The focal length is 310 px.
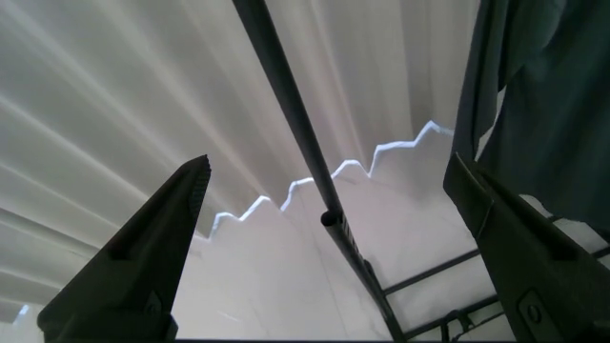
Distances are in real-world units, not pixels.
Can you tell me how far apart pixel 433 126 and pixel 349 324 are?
0.868m

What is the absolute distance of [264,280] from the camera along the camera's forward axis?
1.200m

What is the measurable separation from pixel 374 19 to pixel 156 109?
69.1 cm

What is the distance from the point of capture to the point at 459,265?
101.9 cm

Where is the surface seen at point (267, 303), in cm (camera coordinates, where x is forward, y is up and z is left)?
(114.7, -48.1, 13.5)

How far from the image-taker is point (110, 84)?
2.655 ft

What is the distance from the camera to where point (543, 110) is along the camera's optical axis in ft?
1.722

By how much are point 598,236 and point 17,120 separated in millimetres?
1682

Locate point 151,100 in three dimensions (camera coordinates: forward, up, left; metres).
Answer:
(0.887, 0.213, 0.441)

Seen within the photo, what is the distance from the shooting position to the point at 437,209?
1.147 meters

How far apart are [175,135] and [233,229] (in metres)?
0.534

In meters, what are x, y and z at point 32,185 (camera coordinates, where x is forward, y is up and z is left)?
(0.936, -0.034, 0.833)

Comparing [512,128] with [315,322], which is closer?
[512,128]

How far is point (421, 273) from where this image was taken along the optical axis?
3.399 ft

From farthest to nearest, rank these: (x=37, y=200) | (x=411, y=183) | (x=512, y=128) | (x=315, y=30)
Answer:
(x=411, y=183) → (x=37, y=200) → (x=315, y=30) → (x=512, y=128)

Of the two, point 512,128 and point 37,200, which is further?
point 37,200

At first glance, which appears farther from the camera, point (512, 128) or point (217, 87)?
point (217, 87)

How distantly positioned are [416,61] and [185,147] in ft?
2.728

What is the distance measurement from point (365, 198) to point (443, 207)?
293mm

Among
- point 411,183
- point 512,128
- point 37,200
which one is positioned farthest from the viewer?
point 411,183

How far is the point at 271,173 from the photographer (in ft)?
4.184

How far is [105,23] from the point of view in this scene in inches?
28.05

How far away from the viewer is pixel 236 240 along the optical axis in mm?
1334
